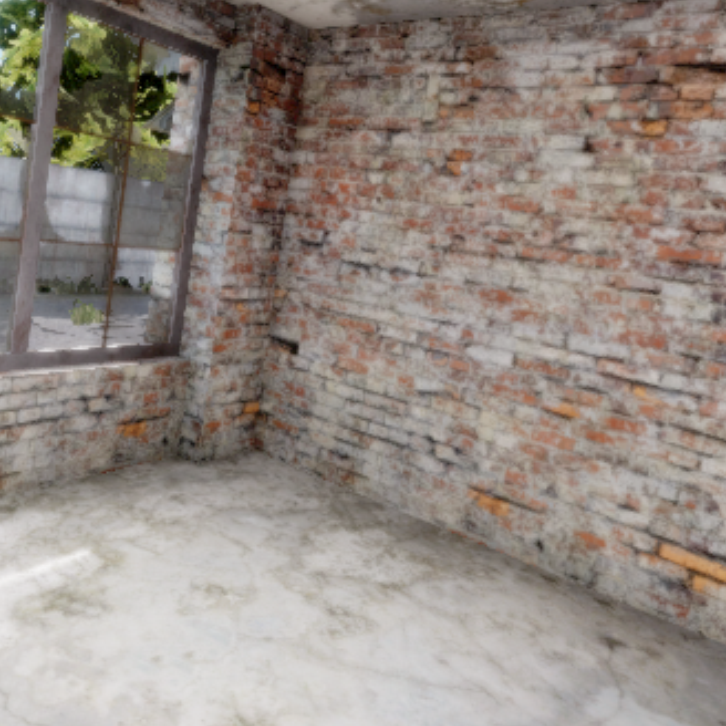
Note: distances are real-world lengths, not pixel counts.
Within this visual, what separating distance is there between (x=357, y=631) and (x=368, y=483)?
1651 millimetres

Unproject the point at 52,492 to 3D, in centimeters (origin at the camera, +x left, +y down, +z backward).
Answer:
(185, 75, -411)

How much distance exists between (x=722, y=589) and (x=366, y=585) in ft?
5.71

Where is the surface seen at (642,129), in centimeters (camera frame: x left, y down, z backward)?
(-148, -128, -393)

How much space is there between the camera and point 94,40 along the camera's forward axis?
20455mm

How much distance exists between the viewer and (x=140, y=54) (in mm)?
21531

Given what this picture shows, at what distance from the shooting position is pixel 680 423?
401cm

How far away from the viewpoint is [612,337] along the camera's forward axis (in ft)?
13.5

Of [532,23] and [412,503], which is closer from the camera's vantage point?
[532,23]

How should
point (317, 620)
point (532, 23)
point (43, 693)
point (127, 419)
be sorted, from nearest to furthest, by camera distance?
point (43, 693)
point (317, 620)
point (532, 23)
point (127, 419)

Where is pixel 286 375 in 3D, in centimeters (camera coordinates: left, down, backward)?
(60, 7, -529)

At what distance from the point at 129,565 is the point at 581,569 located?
2.46 meters

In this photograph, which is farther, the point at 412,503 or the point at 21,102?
the point at 21,102

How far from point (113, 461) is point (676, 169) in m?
3.72

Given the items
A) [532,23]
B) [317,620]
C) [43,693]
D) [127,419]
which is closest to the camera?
[43,693]

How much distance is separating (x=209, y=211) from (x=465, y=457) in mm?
2332

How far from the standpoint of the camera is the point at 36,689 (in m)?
2.57

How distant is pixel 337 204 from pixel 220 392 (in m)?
1.58

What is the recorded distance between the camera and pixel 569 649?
12.0 feet

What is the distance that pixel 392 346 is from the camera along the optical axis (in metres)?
4.82

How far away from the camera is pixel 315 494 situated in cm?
488

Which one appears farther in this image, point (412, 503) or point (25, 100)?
point (25, 100)

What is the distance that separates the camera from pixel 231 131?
4.62 meters
